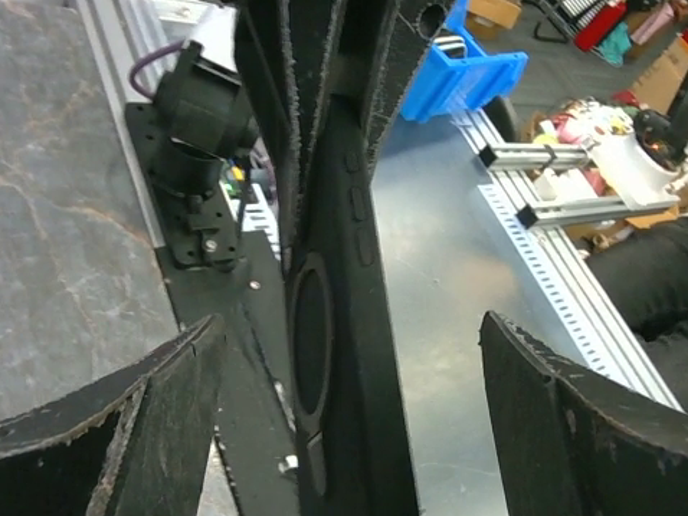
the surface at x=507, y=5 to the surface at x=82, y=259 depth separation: 94 inches
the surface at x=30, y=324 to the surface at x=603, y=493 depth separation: 14 inches
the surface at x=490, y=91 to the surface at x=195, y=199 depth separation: 13 inches
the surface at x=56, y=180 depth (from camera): 20 inches
